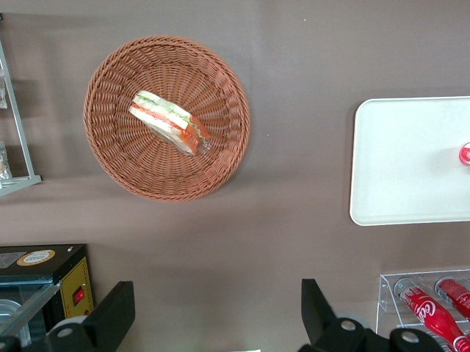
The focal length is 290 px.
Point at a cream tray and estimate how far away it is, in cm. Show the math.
Location: (410, 160)
Edges: (409, 98), (409, 223)
Apparent size = 223 - 98 = 125 px
True size ≈ 26.5 cm
Distance = focal length · true size / apparent size = 290 · 26.5 / 125 = 61.5 cm
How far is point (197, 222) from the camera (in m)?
0.61
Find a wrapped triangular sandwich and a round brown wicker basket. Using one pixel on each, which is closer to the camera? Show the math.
Wrapped triangular sandwich: at (170, 122), depth ≈ 45.1 cm
Round brown wicker basket: at (132, 170), depth ≈ 55.6 cm
Compare the depths: 45.1 < 55.6
Answer: wrapped triangular sandwich
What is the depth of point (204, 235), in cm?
61.6
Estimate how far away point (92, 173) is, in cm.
58.0
